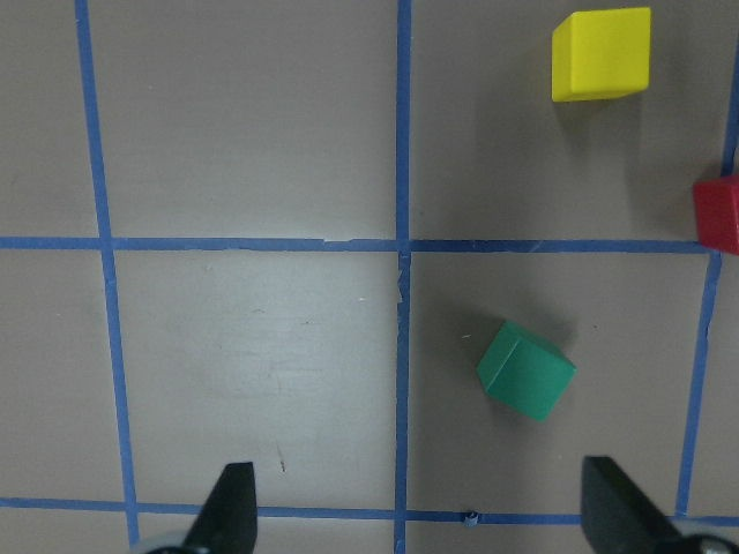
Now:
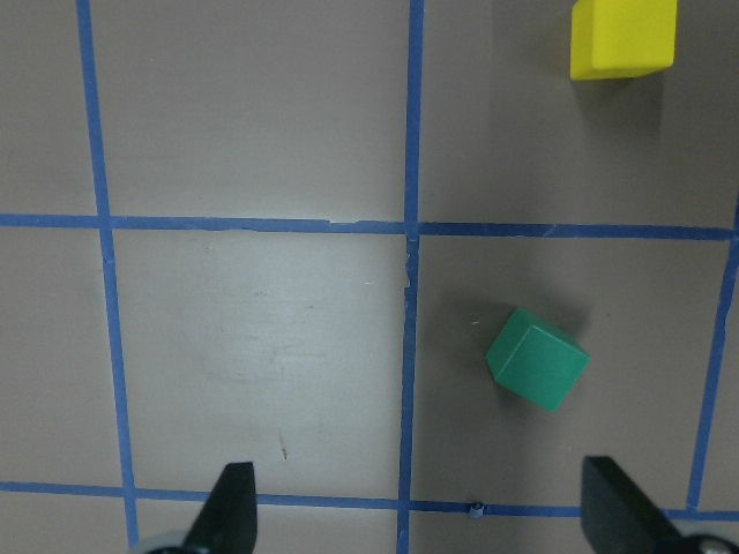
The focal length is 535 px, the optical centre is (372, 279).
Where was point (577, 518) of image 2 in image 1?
[570, 525]
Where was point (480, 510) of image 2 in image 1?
[475, 519]
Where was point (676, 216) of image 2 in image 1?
[657, 230]
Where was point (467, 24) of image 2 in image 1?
[452, 51]
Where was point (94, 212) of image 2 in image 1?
[95, 234]
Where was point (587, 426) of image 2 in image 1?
[576, 435]
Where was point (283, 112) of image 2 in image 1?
[278, 136]
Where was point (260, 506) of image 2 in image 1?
[260, 516]
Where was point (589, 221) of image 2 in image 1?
[573, 236]
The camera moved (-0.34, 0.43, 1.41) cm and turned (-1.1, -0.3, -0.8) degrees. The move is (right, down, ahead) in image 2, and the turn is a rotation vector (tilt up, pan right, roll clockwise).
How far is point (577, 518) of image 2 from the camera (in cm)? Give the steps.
Match in image 1: (570, 525)
Lens distortion: small
Without the rotation = (570, 525) rotated by (1.1, 0.3, 0.8) degrees = (568, 516)
Disparity in x = 568 - 577 = -9 px, too small to triangulate
Depth by eye ~ 45.5 cm
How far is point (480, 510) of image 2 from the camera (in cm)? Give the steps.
Match in image 1: (475, 519)
Lens distortion: small
Without the rotation = (475, 519) rotated by (1.1, 0.3, 0.8) degrees = (474, 508)
Disparity in x = 474 - 480 = -6 px, too small to triangulate
Depth by eye ~ 45.1 cm
